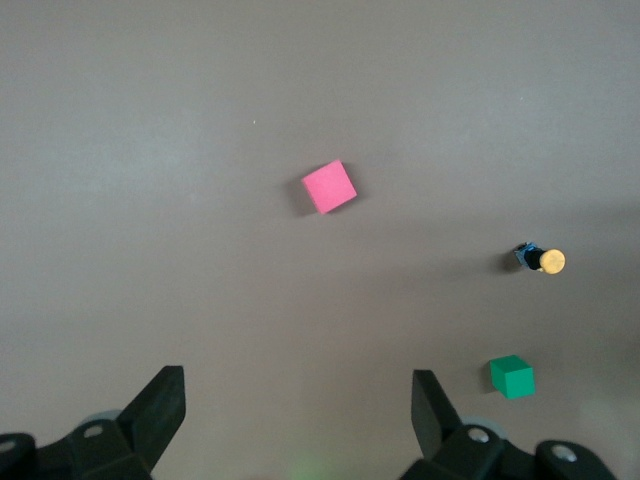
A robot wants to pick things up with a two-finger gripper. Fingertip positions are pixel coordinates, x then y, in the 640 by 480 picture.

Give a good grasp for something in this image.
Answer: [[304, 200], [351, 174]]

